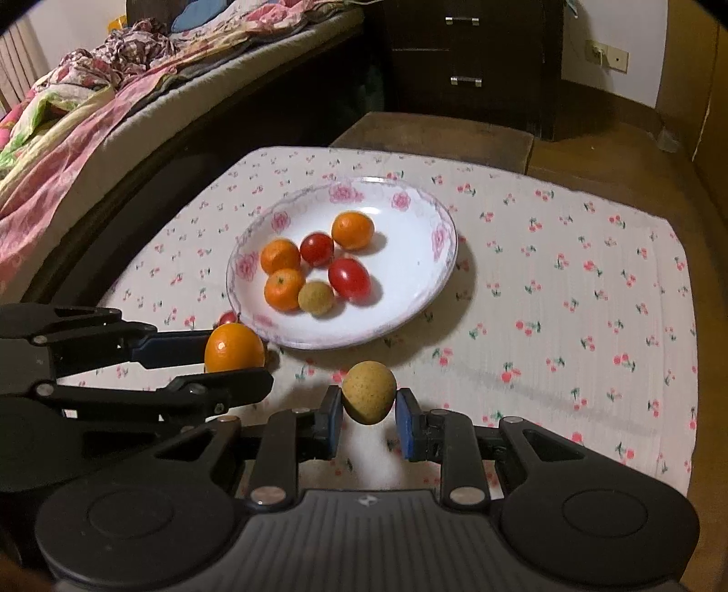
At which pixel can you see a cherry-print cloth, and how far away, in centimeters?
(569, 296), 23.3 centimeters

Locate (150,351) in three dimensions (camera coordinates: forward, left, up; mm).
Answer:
(146, 110, -18)

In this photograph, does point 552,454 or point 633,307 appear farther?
point 633,307

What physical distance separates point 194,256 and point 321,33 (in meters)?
0.653

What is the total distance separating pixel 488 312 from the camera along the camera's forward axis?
0.788 ft

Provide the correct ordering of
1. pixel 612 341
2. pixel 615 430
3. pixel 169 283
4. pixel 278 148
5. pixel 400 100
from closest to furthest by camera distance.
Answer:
pixel 615 430
pixel 612 341
pixel 169 283
pixel 278 148
pixel 400 100

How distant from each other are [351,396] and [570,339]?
171 mm

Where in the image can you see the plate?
(410, 292)

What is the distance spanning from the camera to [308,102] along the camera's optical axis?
648 millimetres

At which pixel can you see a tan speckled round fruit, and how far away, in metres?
[369, 392], 0.140 metres

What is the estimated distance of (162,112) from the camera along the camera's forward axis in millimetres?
351

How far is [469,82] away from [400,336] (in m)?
0.935

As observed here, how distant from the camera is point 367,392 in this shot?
0.140m

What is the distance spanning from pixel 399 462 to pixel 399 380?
0.179 ft

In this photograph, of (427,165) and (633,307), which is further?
(427,165)

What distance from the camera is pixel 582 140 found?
0.831 meters

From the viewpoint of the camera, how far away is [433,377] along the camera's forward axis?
0.219 m

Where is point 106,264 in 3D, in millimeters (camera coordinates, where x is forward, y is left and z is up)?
(344, 341, 67)

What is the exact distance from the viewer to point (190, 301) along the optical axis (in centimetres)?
29.8

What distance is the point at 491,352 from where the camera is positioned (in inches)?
8.73
